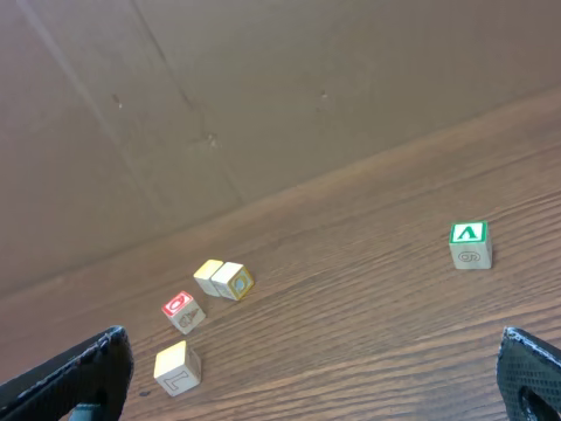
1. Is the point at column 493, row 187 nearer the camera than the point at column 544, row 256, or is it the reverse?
The point at column 544, row 256.
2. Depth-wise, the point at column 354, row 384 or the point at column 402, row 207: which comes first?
The point at column 354, row 384.
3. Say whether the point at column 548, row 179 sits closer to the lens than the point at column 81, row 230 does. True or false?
True.
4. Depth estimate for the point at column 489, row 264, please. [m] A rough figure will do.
0.32 metres.
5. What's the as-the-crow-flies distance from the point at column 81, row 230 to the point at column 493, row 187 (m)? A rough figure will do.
0.68 metres.
